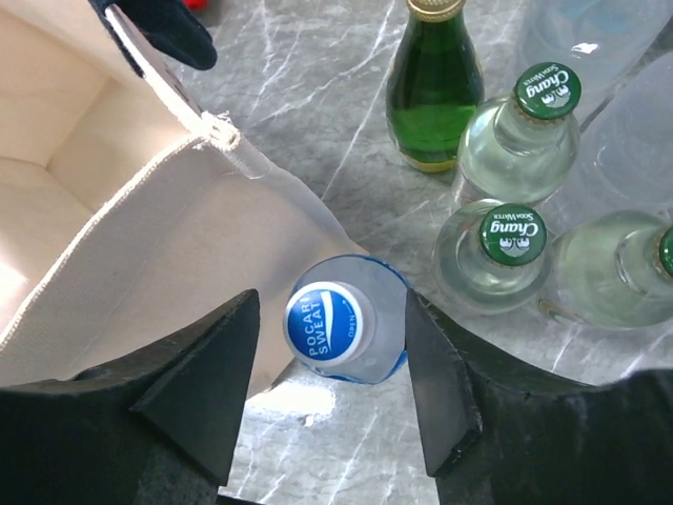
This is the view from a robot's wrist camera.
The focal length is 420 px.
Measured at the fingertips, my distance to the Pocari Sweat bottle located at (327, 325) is 10 millimeters.
